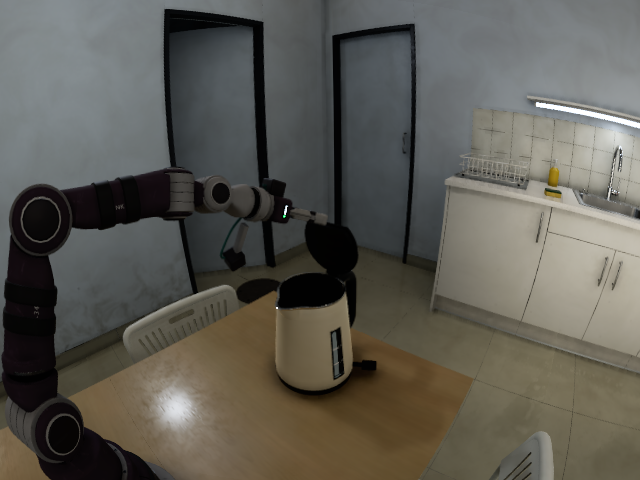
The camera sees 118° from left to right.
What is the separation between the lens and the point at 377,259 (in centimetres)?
278.1

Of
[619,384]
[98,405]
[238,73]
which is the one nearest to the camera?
[98,405]

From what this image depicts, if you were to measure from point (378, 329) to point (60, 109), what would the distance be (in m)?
2.243

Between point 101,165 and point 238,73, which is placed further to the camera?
point 238,73

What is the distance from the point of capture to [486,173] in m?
1.740

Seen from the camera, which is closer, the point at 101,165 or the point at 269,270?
the point at 101,165

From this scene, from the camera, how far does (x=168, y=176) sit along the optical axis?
0.909 ft

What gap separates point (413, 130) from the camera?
2.249 metres

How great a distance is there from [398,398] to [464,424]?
974 mm

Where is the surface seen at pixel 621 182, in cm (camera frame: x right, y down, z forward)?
(197.3, -37.6, 132.5)

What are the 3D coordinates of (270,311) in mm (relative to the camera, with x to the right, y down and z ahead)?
(-131, 189, 799)

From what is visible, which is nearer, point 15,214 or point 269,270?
point 15,214

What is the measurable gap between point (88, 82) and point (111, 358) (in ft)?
5.281

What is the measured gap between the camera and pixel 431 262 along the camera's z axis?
250.2cm

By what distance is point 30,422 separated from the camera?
145 millimetres

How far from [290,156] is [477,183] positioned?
5.027ft

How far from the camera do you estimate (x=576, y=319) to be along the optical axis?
1319mm

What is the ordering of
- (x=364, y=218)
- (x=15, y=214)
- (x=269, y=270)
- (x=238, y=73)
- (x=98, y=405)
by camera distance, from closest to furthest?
1. (x=15, y=214)
2. (x=98, y=405)
3. (x=238, y=73)
4. (x=269, y=270)
5. (x=364, y=218)

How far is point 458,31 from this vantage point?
1.739 metres

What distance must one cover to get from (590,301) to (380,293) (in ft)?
4.787

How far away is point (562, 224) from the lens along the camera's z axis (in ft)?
4.198

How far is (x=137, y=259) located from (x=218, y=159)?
1004 mm

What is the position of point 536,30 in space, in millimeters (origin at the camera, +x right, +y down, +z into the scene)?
(1446, -1399, 1381)
